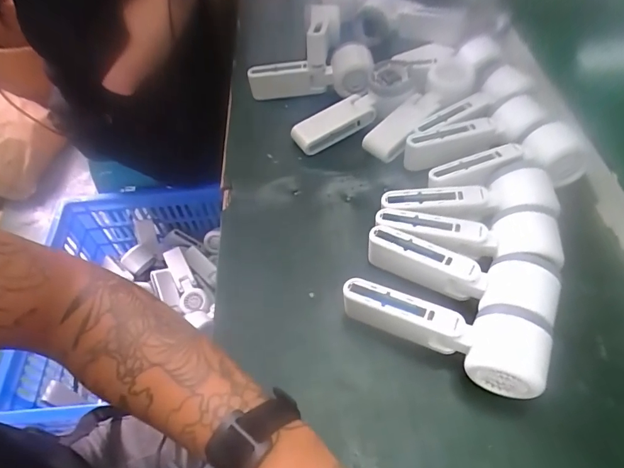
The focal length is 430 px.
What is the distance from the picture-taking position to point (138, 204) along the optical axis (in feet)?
2.96

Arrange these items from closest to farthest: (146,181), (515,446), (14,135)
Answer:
1. (515,446)
2. (146,181)
3. (14,135)

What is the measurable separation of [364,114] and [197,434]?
375mm

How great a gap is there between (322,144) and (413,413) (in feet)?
0.98

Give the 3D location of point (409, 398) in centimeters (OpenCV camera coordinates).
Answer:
(7.8, 13.3, 34.8)

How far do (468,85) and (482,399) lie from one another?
1.110 ft

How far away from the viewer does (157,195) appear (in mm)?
899

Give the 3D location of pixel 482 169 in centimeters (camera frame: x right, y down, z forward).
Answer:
(16.9, -6.4, 42.7)

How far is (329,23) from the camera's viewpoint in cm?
53.3

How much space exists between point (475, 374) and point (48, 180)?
1349 millimetres

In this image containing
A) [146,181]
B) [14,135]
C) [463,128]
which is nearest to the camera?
[463,128]

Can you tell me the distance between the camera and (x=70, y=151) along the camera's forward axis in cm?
124.8

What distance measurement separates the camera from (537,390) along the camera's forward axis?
319mm

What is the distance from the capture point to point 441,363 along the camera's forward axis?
364mm

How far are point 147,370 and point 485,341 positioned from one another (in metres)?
0.25

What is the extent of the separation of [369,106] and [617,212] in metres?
0.28

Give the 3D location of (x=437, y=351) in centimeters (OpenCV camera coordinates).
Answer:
(10.7, 10.0, 36.6)

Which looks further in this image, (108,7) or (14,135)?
(14,135)

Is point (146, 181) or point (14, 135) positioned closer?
point (146, 181)

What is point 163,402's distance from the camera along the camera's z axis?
289mm

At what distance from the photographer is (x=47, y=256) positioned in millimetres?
321

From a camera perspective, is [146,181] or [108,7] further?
[146,181]

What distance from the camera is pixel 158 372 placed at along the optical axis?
0.29 m
